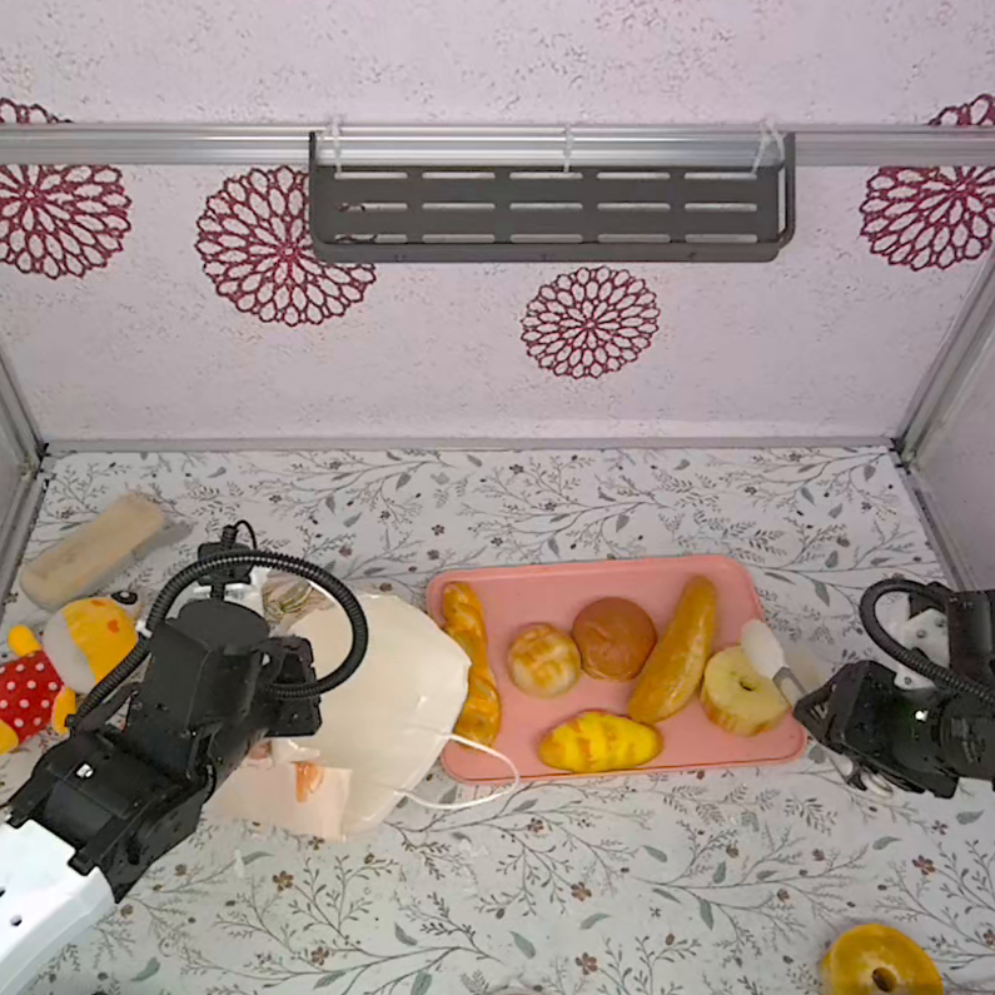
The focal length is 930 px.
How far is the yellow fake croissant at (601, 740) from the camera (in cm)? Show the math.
Physical size ≈ 12.3 cm
Edge pixels: (540, 740), (662, 740)
Size in the image = 662 − 540 = 122 px
Distance = focal length × physical size ÷ size in the image = 930 × 12.3 ÷ 122 = 93.8 cm
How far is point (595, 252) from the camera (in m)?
0.953
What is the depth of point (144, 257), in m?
1.068
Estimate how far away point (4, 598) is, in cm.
110.6
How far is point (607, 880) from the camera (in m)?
0.880
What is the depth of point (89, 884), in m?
0.493
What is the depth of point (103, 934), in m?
0.849
